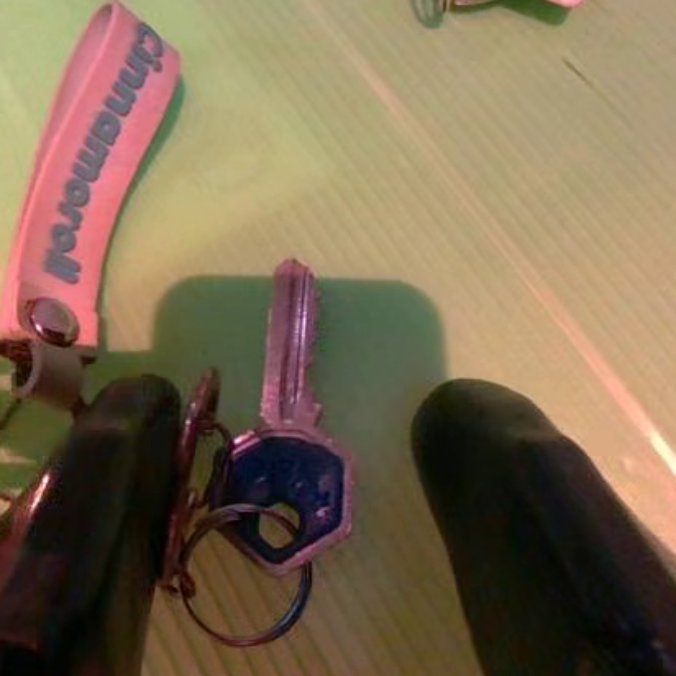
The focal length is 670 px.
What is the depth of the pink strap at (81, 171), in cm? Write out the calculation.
True span ~ 1.7 cm
Opposite edges: (36, 158), (130, 186)
Span in pixels = sqrt((130 - 36)**2 + (186 - 158)**2) = 98 px
Distance from the camera = focal length * true span / span in pixels = 670 * 1.7 / 98 = 11.6 cm
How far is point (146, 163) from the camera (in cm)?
13.0
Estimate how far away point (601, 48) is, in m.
0.14
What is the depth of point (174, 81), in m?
0.13
